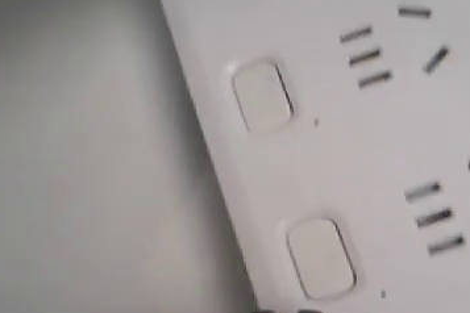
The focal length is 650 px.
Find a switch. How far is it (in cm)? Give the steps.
Position in the image: (315, 243)
Opposite edges: (306, 221), (334, 296)
Apparent span = sqrt((334 - 306)^2 + (296 - 221)^2) = 80 px
Actual span ≈ 1.7 cm
Distance from the camera = focal length * actual span / apparent span = 650 * 1.7 / 80 = 13.8 cm
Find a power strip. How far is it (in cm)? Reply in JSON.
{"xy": [406, 204], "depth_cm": 13.9}
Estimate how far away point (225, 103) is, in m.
0.15
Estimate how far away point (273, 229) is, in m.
0.14
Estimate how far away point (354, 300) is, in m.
0.14
